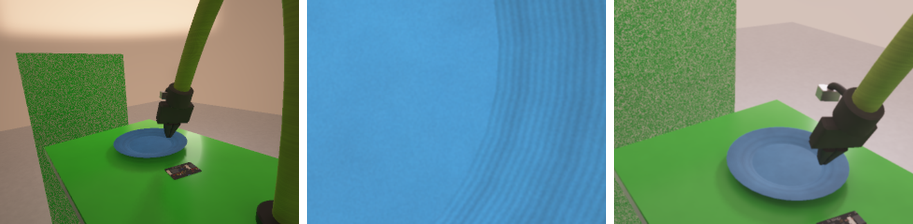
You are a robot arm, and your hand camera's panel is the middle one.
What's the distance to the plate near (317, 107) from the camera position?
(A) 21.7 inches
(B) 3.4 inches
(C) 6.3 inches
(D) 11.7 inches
C

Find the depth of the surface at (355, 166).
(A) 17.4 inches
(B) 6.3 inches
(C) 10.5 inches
B

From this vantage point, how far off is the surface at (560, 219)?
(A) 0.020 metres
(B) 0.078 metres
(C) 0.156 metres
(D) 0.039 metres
C

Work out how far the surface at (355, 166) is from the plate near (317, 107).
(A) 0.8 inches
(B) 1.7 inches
A

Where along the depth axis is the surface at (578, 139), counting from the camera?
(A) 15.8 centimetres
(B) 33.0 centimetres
A

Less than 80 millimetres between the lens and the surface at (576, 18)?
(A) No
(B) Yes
A

